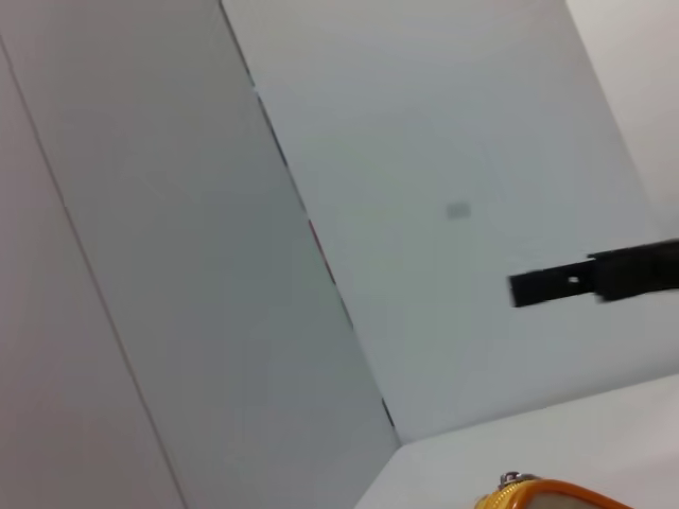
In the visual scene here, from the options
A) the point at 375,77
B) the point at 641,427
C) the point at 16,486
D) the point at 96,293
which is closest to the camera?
the point at 16,486

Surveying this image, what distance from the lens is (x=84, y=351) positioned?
0.514m

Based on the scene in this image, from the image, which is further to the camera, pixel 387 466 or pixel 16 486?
pixel 387 466

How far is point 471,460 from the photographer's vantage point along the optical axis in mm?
745

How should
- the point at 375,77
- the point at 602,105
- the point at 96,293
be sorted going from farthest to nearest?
the point at 375,77
the point at 602,105
the point at 96,293

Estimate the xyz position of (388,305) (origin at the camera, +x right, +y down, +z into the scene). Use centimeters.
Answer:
(7.9, 6.8, 90.2)

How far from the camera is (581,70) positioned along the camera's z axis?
76.1 cm

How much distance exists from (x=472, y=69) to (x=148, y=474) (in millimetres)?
597

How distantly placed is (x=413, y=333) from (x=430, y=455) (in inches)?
6.40

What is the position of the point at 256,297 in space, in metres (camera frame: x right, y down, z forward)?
(-0.089, 0.047, 0.751)

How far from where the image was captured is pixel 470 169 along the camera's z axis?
2.726 ft

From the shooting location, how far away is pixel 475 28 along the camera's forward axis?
2.633 ft

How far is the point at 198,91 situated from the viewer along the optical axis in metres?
0.822

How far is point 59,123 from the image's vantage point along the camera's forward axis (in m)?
0.596

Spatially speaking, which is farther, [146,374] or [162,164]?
[162,164]

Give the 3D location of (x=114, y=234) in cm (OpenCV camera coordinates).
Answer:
(-20.0, -2.1, 59.7)

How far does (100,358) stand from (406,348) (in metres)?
0.477

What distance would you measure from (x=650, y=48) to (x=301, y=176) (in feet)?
1.958

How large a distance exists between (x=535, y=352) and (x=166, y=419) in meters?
0.481

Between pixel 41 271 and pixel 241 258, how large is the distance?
27.3 centimetres

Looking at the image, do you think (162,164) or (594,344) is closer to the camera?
(162,164)

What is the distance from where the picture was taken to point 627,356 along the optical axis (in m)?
0.779

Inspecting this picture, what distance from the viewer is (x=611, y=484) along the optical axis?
563 millimetres
